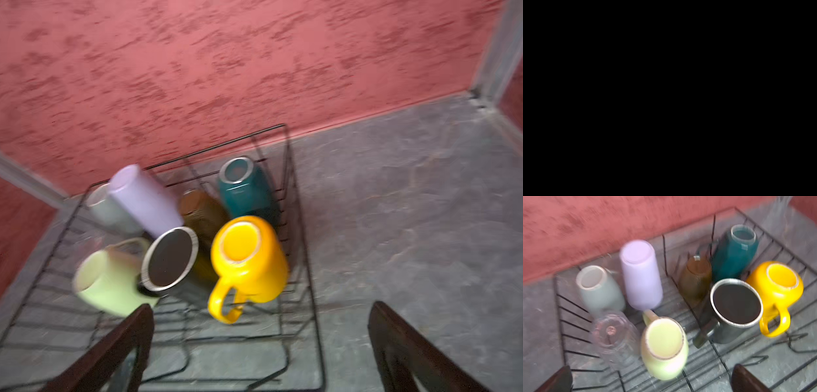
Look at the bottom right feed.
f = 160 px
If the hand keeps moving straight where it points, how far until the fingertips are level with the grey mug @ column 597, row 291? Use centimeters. 19.1 centimeters.
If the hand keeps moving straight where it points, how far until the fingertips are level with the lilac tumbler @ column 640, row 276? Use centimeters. 20.0 centimeters.
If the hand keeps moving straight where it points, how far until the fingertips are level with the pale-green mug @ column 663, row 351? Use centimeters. 9.6 centimeters.
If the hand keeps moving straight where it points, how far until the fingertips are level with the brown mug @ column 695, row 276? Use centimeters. 22.6 centimeters.
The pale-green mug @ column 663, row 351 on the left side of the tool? No.
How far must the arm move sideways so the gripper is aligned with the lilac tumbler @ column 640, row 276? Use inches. 0.6 inches left.
